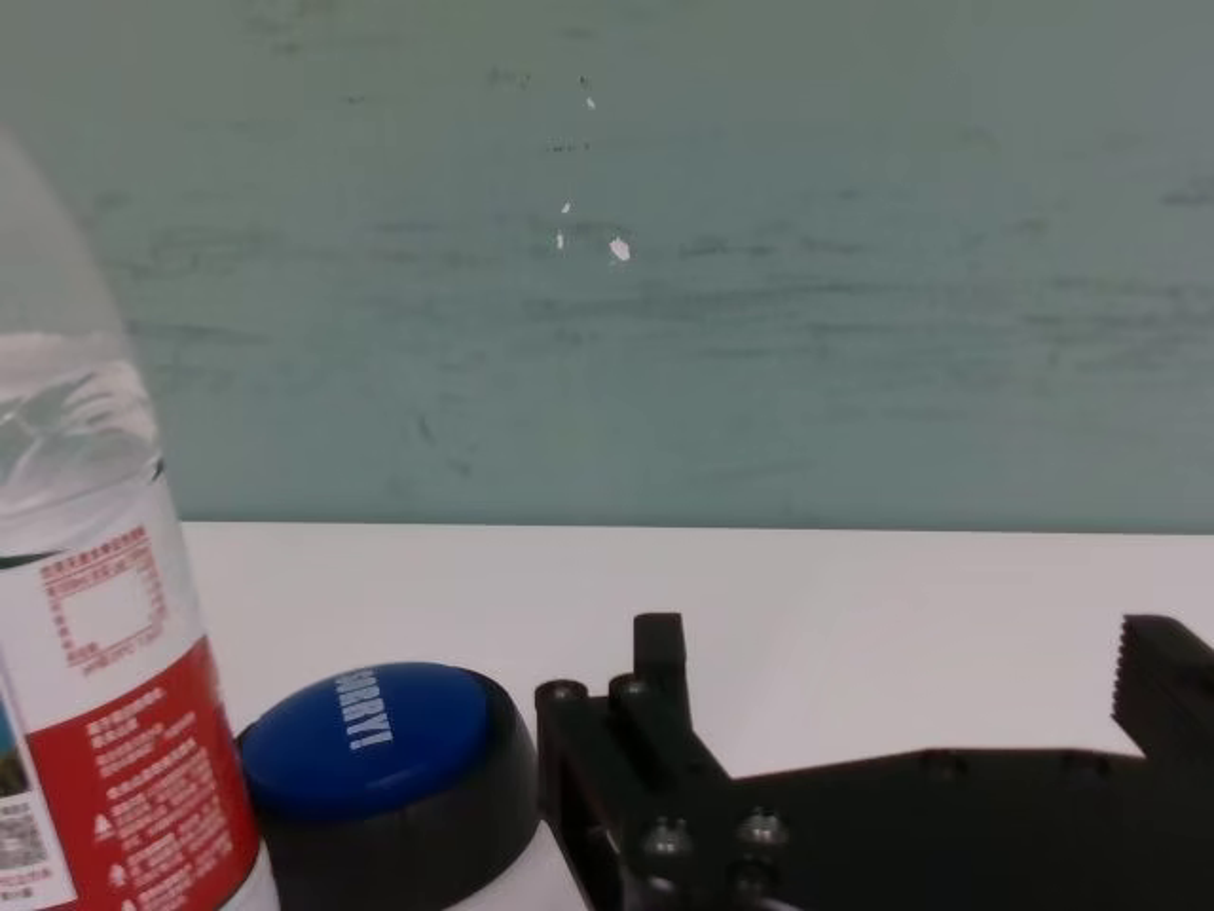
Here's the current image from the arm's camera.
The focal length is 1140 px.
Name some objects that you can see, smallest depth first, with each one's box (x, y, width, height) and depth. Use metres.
clear plastic water bottle: [0, 133, 277, 778], 0.216 m
blue and black button: [239, 662, 300, 249], 0.278 m

